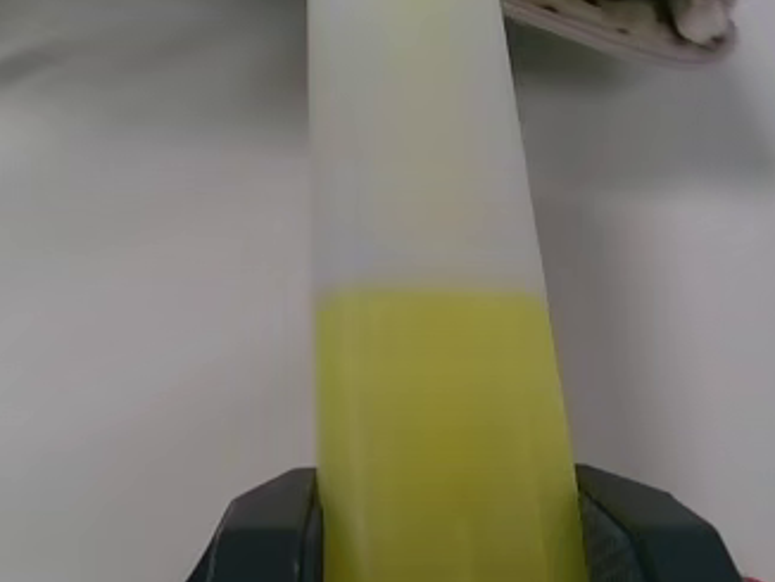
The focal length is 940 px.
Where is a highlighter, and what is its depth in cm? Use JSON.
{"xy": [426, 333], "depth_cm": 9.2}
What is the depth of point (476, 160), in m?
0.10
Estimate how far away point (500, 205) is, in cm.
10.0
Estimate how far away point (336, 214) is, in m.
0.10
